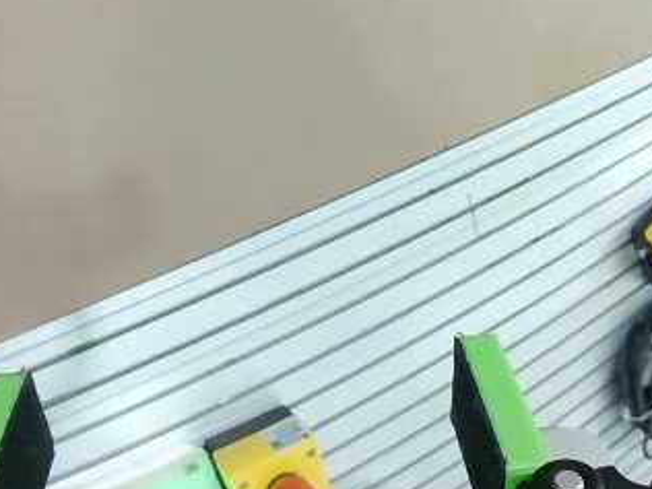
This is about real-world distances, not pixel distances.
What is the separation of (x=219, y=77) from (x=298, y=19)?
5.5 centimetres

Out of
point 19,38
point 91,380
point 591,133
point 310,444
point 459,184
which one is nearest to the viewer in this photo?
point 19,38

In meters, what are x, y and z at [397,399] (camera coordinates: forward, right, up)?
(0.661, 0.065, -0.139)

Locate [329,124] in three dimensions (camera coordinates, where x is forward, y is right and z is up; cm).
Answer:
(41.0, 0.2, 6.6)

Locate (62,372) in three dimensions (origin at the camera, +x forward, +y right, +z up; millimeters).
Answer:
(514, -188, -96)

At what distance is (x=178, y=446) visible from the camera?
0.569 meters

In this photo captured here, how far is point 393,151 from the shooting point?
0.435 meters

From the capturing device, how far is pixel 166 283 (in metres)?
0.535

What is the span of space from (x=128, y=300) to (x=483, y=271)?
0.322 m

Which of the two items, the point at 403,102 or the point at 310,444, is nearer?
the point at 403,102

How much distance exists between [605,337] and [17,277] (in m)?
0.637

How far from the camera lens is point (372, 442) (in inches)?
25.97

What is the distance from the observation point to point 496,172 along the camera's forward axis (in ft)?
2.143

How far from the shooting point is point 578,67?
1.621 feet

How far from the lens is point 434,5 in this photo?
0.426 m

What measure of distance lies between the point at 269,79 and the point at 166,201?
84 millimetres

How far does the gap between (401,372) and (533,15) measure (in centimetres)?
33.1

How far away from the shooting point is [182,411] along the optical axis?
0.564m

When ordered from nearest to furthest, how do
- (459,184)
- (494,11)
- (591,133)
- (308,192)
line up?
(308,192) → (494,11) → (459,184) → (591,133)

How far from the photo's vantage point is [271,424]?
582 millimetres

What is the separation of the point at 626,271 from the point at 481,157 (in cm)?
25.6

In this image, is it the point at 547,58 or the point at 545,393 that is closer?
the point at 547,58

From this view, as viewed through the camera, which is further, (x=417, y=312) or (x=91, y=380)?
(x=417, y=312)
